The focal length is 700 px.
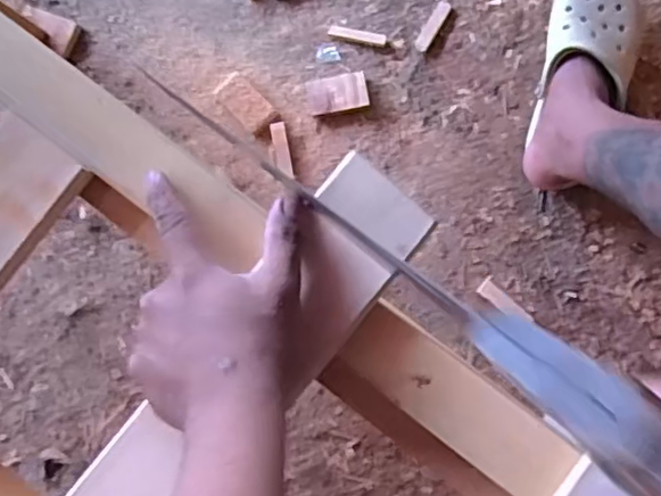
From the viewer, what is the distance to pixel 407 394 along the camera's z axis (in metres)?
0.459

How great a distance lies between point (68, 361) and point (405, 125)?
0.523 meters

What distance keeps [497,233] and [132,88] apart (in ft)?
1.747

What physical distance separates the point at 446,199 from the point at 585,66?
0.760 ft

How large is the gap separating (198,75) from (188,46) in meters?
0.041

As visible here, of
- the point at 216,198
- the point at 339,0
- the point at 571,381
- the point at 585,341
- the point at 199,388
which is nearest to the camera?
the point at 571,381

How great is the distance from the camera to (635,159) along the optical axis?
0.586 metres

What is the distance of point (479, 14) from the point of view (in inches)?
35.18

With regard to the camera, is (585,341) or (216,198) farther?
(585,341)

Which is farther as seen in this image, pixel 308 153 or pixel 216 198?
pixel 308 153

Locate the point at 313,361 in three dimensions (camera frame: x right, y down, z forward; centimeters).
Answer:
(-1.0, 7.2, 45.1)

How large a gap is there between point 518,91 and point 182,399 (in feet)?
2.036

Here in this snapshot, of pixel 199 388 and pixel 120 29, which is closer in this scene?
pixel 199 388

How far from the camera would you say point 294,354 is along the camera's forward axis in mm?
435

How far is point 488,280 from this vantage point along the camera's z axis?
33.24 inches

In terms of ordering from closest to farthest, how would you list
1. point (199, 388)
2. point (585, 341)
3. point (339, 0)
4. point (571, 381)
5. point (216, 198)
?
point (571, 381) → point (199, 388) → point (216, 198) → point (585, 341) → point (339, 0)

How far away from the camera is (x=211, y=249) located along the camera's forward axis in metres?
0.482

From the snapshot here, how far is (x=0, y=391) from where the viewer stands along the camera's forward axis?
37.35 inches

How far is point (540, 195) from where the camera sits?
2.784 ft

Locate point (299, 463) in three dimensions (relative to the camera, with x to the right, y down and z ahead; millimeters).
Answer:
(-35, 259, 862)

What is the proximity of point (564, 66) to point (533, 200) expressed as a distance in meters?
0.172

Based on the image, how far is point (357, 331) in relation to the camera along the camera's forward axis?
0.459m

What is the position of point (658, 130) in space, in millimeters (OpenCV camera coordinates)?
(289, -104, 586)
